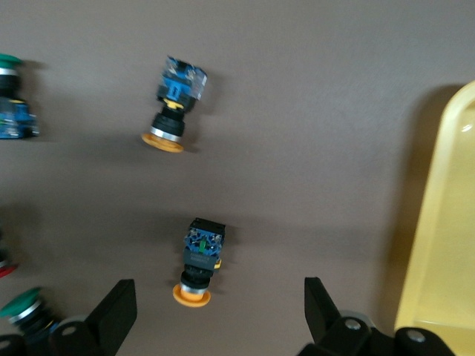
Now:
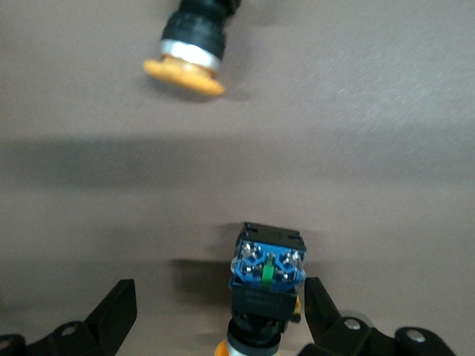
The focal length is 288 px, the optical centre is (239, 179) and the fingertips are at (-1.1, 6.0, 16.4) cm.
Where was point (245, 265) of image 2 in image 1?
[191, 240]
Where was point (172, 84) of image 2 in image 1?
[155, 148]
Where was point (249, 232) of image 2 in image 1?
[195, 223]
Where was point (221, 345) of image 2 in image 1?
[177, 285]
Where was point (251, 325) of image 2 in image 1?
[192, 272]
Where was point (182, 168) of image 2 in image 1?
[162, 184]
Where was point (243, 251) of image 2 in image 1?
[191, 233]
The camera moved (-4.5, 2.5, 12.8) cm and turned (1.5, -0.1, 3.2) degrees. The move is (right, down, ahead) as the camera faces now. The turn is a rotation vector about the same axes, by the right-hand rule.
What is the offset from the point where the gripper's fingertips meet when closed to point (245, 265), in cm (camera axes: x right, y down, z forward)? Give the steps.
In image 1: (191, 240)
Lens distortion: small
Corrected for the turn = (191, 240) rotated by (-1.5, 0.1, -3.2) degrees = (195, 250)
Shift in x = 195 - 245 = -50 px
Pixels from centre = 195 - 239 = -44 px
Depth = (focal length * move right - pixels from centre * move ahead) / shift = (288 * (-4.5) - (-44) * 12.8) / (-50) = (-1296 - (-563.2)) / (-50) = -732.8 / (-50) = 14.7 cm
Right of the camera = (x - centre x) * depth / focal length = (245 - 239) * 14.7 / 288 = 0.3 cm
Down from the camera = (y - centre y) * depth / focal length = (265 - 179) * 14.7 / 288 = 4.4 cm
Offset = (right, down, depth) - fingertips = (0.3, 4.4, 14.7) - (-1.1, 6.0, 16.4) = (1.4, -1.6, -1.7) cm
If I closed now, would that point be between the fingertips? maybe
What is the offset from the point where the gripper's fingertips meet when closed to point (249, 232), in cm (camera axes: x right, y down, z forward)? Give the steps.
In image 1: (195, 223)
Lens distortion: small
Corrected for the turn = (195, 223) rotated by (-1.5, 0.1, -3.2) degrees = (198, 233)
Shift in x = 198 - 249 = -51 px
Pixels from centre = 198 - 239 = -41 px
Depth = (focal length * move right - pixels from centre * move ahead) / shift = (288 * (-4.5) - (-41) * 12.8) / (-51) = (-1296 - (-524.8)) / (-51) = -771.2 / (-51) = 15.1 cm
Right of the camera = (x - centre x) * depth / focal length = (249 - 239) * 15.1 / 288 = 0.5 cm
Down from the camera = (y - centre y) * depth / focal length = (232 - 179) * 15.1 / 288 = 2.8 cm
Offset = (right, down, depth) - fingertips = (0.5, 2.8, 15.1) - (-1.1, 6.0, 16.4) = (1.6, -3.2, -1.3) cm
If I closed now, would that point be between the fingertips? no
